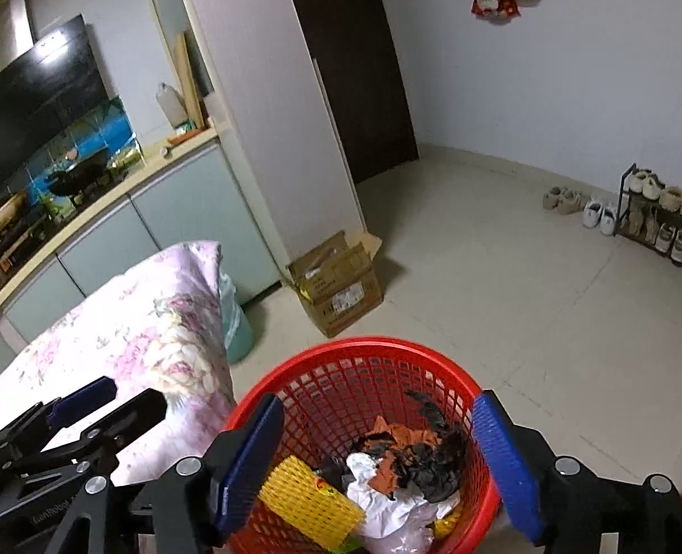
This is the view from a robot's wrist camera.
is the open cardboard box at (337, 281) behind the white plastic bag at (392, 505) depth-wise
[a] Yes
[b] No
a
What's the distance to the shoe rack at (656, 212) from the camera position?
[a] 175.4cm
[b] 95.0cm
b
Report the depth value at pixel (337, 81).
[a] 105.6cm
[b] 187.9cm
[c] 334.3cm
b
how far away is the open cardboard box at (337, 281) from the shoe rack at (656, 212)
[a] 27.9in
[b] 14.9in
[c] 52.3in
c
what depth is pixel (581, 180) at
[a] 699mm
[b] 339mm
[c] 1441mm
c
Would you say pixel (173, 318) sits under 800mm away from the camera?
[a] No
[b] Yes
b
